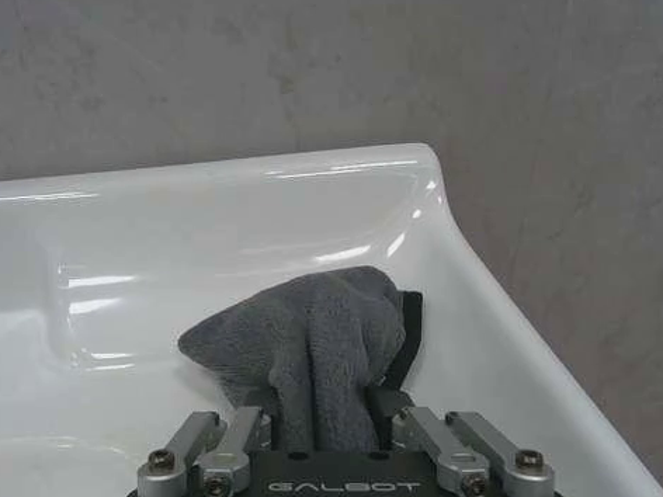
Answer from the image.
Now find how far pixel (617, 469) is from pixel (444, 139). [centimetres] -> about 21.7 centimetres
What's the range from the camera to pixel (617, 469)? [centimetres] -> about 17.2 centimetres
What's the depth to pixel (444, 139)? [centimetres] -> about 34.1 centimetres
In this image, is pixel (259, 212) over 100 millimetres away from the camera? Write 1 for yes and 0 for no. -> 1
